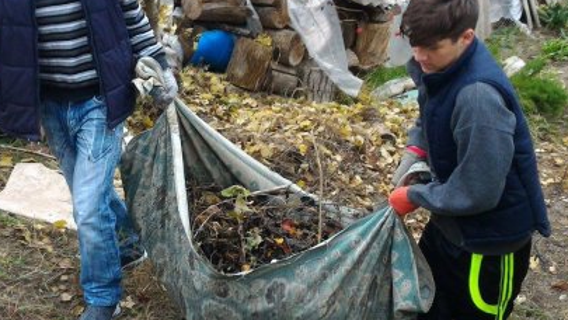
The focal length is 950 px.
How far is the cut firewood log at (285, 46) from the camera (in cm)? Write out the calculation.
Edges: (269, 32), (299, 65)
Actual size ≈ 31.0 cm
Size in pixels = √((299 - 269)² + (65 - 32)²) = 45 px
Depth = focal length · actual size / size in pixels = 950 · 31.0 / 45 = 654.4 cm
